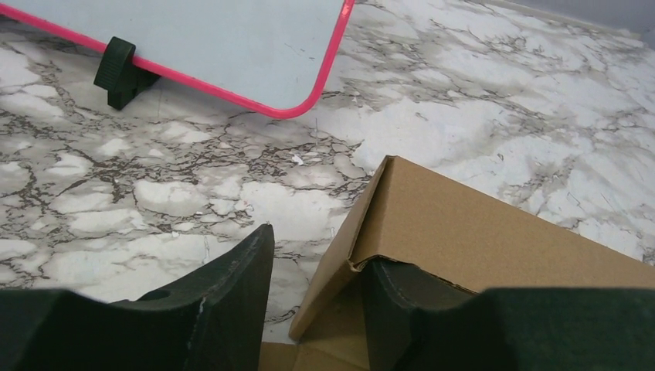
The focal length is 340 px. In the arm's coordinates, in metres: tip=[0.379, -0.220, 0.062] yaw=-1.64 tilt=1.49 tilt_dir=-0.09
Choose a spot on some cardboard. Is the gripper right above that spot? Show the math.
Cardboard: pixel (422, 220)
Spot straight below the gripper: (293, 272)
Error right in the picture: about 0.028 m
Error up in the picture: about -0.014 m (measured parallel to the ground, though from here the point appears above the landing spot)
Picture right, in the arm's axes = (cos(yaw), sin(yaw)) = (cos(-1.64), sin(-1.64)) = (-0.069, -0.998)
Picture up, in the arm's axes = (-sin(yaw), cos(yaw)) = (0.998, -0.069)
Move = error right * picture right + error up * picture up = 0.028 * (-0.069, -0.998) + (-0.014) * (0.998, -0.069) = (-0.016, -0.027) m
New position = tip + move = (0.379, -0.220) + (-0.016, -0.027) = (0.363, -0.247) m
Length of the move = sqrt((-0.016)^2 + (-0.027)^2) = 0.031 m
Lined up (within 0.02 m)? 0.031 >= 0.02, so no
